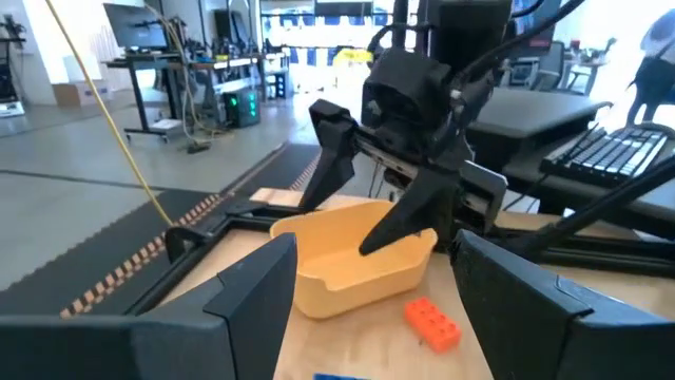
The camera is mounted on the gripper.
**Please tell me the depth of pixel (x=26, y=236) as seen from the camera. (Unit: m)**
Looks like 2.101 m.

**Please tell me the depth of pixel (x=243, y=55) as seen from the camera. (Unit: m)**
Looks like 4.652 m.

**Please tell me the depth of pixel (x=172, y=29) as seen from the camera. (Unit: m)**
Looks like 3.789 m.

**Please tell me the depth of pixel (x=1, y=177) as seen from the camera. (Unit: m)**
Looks like 2.936 m.

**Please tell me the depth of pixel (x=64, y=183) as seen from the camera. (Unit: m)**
Looks like 2.872 m.

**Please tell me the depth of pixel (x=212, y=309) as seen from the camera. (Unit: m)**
Looks like 0.062 m.

